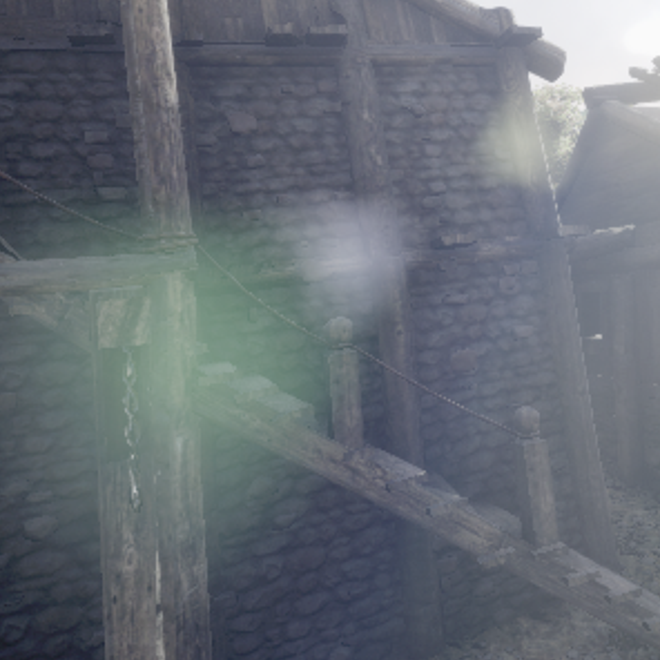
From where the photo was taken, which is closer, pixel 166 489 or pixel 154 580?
pixel 154 580

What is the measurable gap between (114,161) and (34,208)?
987 mm

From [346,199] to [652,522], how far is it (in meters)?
7.21

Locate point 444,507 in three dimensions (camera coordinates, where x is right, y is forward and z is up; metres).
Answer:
(1.12, 7.01, -1.60)

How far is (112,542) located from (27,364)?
4791 mm

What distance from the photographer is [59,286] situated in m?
6.49

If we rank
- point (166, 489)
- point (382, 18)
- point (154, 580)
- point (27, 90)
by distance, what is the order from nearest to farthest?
point (154, 580), point (166, 489), point (27, 90), point (382, 18)

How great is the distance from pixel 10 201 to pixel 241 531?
14.9ft

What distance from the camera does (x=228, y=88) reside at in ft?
29.6

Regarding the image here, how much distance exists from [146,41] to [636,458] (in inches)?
421

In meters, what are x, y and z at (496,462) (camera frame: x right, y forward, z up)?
(2.25, 9.75, -1.70)

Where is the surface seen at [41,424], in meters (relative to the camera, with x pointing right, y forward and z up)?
(-2.99, 8.57, -0.90)

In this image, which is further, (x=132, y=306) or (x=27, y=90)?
(x=27, y=90)

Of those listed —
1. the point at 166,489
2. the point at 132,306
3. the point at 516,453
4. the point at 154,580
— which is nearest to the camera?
the point at 132,306

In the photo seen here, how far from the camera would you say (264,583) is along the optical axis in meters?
9.01

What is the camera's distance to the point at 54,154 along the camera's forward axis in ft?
28.3

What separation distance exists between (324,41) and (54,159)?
353 centimetres

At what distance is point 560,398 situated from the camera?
989 centimetres

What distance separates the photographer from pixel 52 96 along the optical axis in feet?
28.2

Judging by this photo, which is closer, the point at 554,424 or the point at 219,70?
the point at 219,70

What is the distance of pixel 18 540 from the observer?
8585 millimetres

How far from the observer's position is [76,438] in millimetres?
8648

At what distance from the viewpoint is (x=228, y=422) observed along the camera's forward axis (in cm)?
681
